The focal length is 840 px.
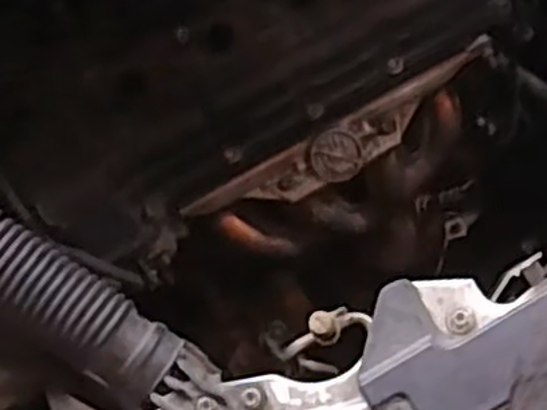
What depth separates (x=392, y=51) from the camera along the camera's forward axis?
2.402 feet

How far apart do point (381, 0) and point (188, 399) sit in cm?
35.9

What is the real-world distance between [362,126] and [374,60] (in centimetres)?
6.6

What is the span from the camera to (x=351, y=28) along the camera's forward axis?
0.72 metres

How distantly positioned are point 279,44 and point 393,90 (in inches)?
4.55

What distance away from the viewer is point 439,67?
30.42 inches

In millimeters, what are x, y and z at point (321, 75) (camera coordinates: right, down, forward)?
(42, -111, 730)

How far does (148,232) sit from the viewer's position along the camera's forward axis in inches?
28.85

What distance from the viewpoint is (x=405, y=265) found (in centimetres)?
91.4

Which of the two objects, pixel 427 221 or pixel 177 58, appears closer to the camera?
pixel 177 58

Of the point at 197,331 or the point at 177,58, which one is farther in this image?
the point at 197,331

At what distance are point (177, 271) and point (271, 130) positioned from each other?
231 millimetres

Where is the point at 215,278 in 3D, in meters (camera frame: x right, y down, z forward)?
(-0.061, 0.078, 0.913)

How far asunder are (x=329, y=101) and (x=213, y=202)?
138mm

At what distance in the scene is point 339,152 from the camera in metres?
0.77

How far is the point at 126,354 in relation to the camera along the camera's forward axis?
629 mm

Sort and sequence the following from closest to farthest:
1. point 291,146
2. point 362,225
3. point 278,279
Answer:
point 291,146, point 362,225, point 278,279

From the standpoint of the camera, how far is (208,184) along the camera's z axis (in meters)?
0.75

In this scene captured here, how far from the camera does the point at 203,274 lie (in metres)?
0.91

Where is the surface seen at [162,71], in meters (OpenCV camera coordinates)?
(-0.089, -0.109, 0.713)

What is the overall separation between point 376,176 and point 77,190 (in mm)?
277

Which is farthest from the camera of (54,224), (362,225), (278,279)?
(278,279)

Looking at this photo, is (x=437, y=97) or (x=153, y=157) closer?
(x=153, y=157)
